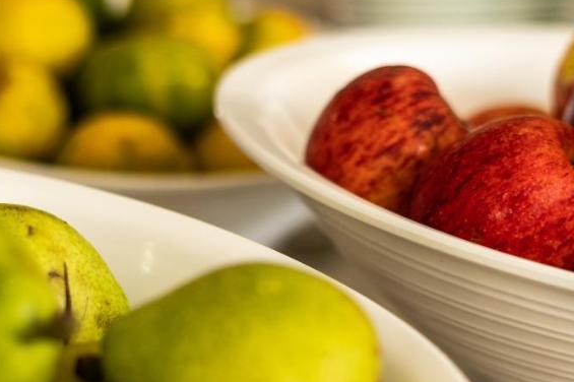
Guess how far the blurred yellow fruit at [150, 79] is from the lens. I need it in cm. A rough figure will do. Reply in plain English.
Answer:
The camera sees the blurred yellow fruit at [150, 79] at a depth of 99 cm.
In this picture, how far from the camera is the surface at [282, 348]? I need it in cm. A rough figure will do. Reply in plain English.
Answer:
The range from the camera to the surface at [282, 348] is 58 cm.
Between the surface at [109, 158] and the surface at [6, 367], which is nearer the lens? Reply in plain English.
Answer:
The surface at [6, 367] and the surface at [109, 158] differ in depth, and the closer of them is the surface at [6, 367].
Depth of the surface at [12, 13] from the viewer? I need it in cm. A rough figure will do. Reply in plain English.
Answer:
The camera sees the surface at [12, 13] at a depth of 105 cm.
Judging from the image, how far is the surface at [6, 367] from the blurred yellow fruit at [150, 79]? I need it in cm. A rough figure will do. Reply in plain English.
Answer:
The segment joining the surface at [6, 367] and the blurred yellow fruit at [150, 79] has a length of 45 cm.
